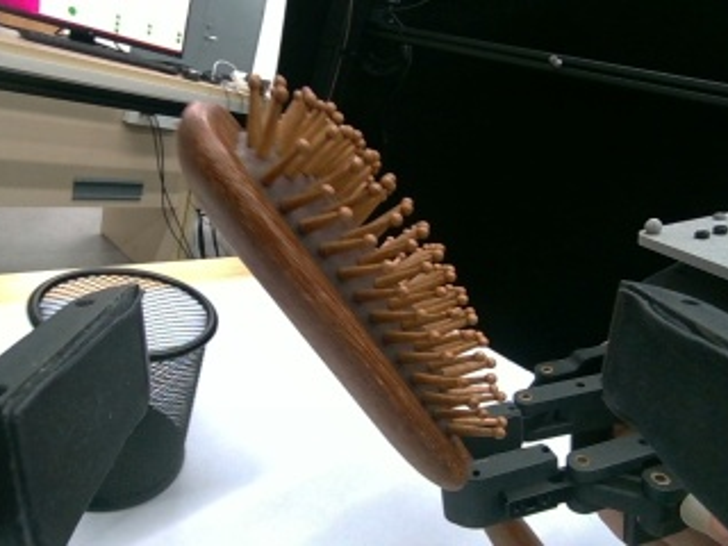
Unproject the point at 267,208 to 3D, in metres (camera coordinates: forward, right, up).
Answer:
(0.110, -0.022, 0.015)

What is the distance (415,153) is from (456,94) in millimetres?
209

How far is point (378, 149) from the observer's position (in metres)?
1.617

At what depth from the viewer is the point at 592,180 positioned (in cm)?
120.3

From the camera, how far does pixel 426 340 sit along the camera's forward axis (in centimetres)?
12.8

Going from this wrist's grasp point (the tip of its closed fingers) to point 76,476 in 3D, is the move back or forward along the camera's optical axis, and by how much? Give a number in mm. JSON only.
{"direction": "back", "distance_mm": 47}

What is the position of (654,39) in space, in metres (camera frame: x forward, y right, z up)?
(1.077, 0.601, 0.487)

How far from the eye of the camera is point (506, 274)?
1380mm

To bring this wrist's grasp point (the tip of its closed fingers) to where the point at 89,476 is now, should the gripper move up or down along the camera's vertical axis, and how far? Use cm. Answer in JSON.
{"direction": "down", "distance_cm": 2.3}

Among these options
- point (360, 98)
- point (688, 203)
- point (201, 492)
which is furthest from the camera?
point (360, 98)

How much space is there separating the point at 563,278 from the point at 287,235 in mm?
1281

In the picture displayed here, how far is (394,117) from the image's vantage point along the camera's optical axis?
1559mm

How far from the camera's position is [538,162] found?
4.197ft

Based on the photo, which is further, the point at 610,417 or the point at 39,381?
the point at 610,417

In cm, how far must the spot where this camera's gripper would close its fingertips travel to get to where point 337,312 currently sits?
0.7

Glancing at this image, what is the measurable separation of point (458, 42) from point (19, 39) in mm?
1150

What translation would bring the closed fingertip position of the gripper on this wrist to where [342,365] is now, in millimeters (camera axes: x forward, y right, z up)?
(6, -5, -15)

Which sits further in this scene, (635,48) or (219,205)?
(635,48)

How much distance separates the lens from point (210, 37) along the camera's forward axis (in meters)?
4.677

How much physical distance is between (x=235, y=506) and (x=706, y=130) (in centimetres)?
116.1

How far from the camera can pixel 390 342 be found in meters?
0.126

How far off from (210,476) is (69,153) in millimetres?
1343

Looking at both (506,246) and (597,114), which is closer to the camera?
(597,114)

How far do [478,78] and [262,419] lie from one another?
4.075 feet

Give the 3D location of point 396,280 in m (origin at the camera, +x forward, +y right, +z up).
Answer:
(0.124, 0.008, -0.002)

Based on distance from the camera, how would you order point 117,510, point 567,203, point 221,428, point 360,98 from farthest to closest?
1. point 360,98
2. point 567,203
3. point 221,428
4. point 117,510

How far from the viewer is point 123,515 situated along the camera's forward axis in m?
0.240
